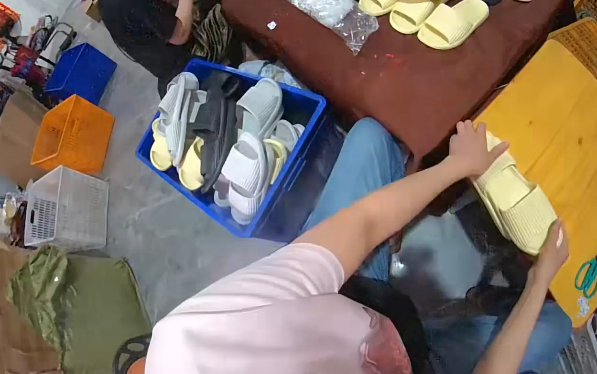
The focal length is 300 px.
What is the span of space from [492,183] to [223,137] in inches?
27.22

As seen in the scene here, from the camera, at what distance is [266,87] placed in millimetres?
872

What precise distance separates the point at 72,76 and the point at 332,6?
7.945 feet

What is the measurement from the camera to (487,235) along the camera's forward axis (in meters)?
0.92

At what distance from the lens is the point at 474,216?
0.95 m

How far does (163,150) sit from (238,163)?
1.339 feet

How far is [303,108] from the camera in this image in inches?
43.02

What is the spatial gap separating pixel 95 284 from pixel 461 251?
5.196ft

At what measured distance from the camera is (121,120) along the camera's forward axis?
194.8 cm

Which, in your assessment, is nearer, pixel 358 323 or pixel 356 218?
pixel 358 323

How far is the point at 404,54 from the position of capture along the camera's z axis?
0.64 meters

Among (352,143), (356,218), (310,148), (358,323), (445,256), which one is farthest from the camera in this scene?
(445,256)

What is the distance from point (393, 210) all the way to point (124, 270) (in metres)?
1.53

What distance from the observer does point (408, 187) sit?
0.45m

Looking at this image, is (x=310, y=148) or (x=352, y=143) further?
(x=310, y=148)

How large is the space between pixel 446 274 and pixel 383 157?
619 millimetres

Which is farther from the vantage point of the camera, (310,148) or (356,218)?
(310,148)

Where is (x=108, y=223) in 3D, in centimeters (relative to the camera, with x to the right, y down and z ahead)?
(-125.6, 23.6, 164.8)

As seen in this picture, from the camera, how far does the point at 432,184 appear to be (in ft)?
1.52

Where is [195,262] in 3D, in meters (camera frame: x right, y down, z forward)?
(-0.493, 0.362, 1.322)

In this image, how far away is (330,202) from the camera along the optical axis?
65.2 centimetres

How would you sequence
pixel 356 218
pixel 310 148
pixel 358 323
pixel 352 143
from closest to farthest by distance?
1. pixel 358 323
2. pixel 356 218
3. pixel 352 143
4. pixel 310 148

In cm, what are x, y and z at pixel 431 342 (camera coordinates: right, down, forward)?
(27.6, 31.3, 49.8)
